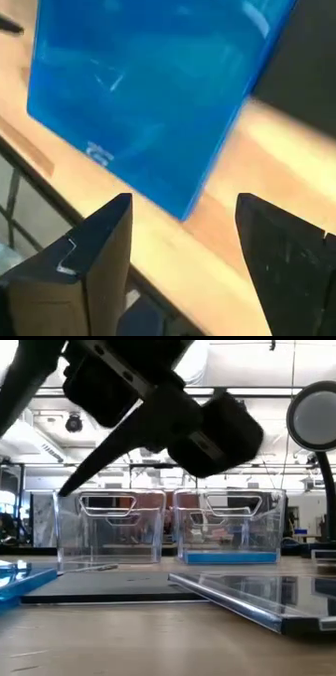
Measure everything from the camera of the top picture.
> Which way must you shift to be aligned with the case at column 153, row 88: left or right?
Left
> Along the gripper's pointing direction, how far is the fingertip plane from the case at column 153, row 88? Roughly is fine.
Approximately 8 cm
